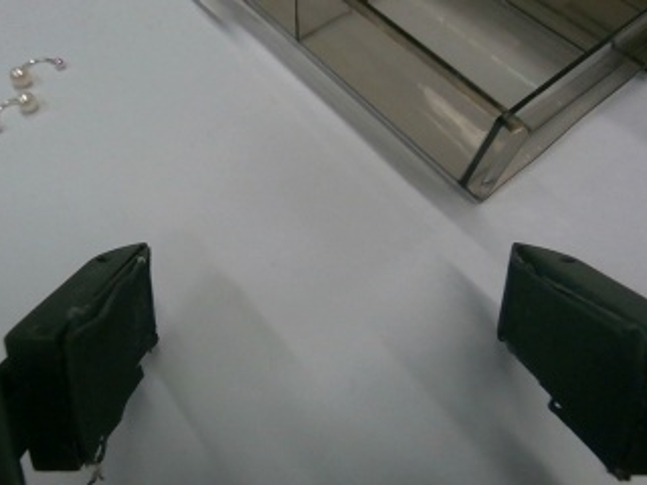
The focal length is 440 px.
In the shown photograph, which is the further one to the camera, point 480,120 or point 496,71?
point 496,71

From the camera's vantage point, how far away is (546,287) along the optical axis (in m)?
0.078

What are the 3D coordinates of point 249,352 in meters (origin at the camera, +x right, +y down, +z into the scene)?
(-0.018, 0.026, 0.105)

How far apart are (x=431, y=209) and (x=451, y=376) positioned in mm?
44

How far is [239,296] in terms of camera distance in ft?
0.361

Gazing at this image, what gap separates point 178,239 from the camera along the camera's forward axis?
11.5cm

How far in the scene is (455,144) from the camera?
119 mm

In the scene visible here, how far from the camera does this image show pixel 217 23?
0.491 feet

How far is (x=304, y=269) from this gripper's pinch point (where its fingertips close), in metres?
0.005

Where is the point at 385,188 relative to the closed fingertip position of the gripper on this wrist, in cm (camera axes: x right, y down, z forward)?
(1.7, -2.1, 1.3)

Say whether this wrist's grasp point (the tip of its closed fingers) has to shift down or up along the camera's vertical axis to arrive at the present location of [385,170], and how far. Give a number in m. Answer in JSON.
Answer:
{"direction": "up", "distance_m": 0.027}

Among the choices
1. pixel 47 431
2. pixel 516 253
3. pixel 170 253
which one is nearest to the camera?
pixel 47 431

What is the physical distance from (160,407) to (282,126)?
8.5 centimetres

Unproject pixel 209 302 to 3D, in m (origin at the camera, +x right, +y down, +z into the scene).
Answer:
(-0.029, 0.015, 0.109)

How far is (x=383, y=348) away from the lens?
107 millimetres

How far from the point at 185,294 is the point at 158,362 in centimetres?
1.8

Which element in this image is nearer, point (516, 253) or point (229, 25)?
point (516, 253)

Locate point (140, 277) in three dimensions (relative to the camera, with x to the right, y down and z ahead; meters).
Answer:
(-0.034, 0.007, 0.080)

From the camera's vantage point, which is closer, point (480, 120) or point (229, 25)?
point (480, 120)

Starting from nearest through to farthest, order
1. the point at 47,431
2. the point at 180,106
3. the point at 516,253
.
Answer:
the point at 47,431 < the point at 516,253 < the point at 180,106

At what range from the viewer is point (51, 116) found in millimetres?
130

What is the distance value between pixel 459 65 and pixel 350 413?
0.113 m

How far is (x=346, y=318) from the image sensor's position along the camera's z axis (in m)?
0.109

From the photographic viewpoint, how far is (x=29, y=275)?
0.356 feet

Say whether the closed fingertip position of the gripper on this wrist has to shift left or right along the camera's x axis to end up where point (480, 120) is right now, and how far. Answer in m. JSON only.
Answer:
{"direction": "right", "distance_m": 0.036}

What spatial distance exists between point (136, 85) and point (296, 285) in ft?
0.278
